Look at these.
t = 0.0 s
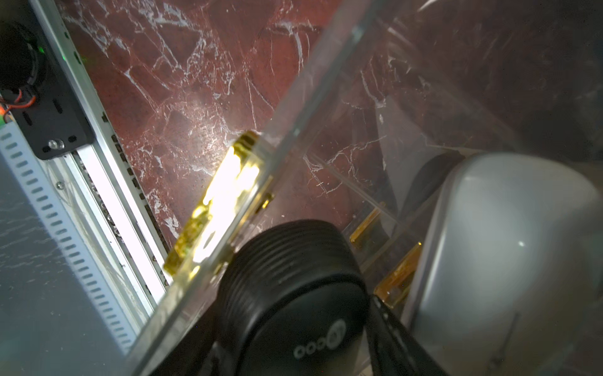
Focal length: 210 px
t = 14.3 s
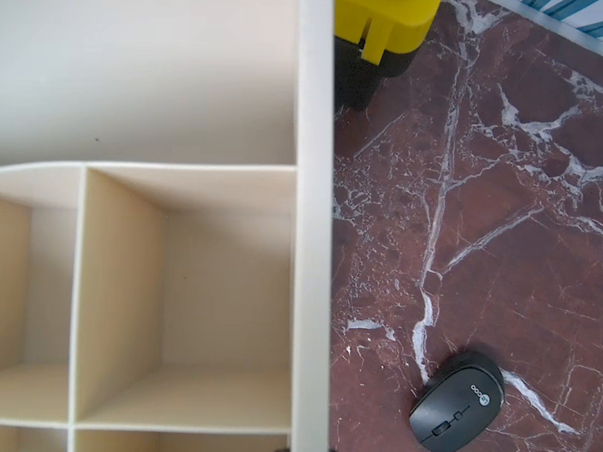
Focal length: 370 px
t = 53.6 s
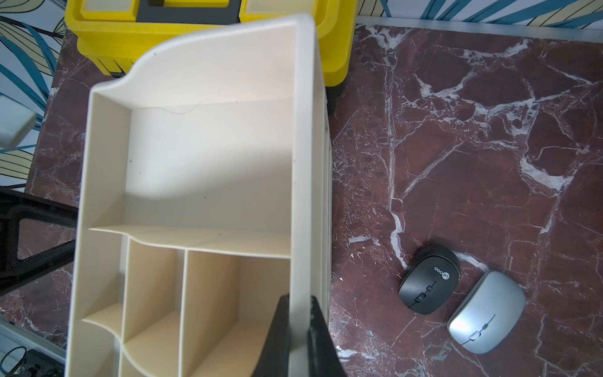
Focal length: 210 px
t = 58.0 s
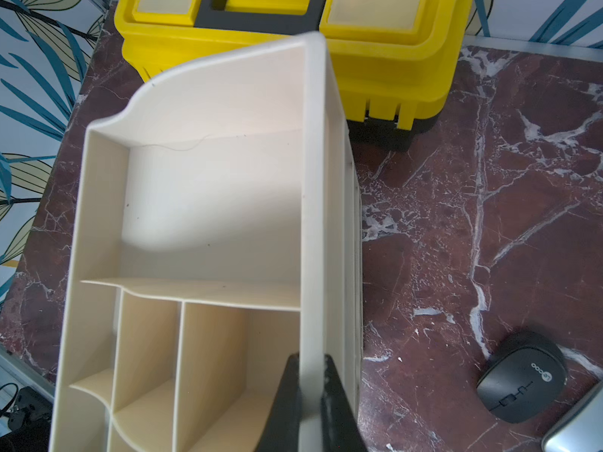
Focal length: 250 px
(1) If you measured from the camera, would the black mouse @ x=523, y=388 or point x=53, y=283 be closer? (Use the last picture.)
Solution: The black mouse @ x=523, y=388.
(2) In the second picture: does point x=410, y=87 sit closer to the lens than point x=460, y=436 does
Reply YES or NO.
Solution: NO.
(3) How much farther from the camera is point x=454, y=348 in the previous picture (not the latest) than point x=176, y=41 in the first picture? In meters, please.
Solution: 0.085 m.
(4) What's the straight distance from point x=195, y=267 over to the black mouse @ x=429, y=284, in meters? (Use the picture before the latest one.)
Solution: 0.319 m.
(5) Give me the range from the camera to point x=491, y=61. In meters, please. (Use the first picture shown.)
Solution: 0.228 m.
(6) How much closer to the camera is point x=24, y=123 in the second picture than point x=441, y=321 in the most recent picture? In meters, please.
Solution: 0.185 m.
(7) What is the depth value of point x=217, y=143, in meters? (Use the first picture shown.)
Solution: 0.253 m.
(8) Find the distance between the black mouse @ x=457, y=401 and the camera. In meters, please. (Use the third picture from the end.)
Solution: 0.324 m.
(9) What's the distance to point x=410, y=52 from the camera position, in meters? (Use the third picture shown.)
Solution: 0.354 m.
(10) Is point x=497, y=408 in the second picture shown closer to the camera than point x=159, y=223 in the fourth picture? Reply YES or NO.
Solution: NO.
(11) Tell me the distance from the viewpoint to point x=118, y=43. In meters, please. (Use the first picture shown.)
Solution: 0.232 m.
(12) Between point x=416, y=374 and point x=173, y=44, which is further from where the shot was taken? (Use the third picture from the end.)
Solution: Point x=416, y=374.
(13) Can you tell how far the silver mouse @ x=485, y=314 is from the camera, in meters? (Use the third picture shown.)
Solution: 0.291 m.
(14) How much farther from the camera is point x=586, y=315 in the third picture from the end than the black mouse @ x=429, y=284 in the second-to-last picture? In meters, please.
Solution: 0.063 m.
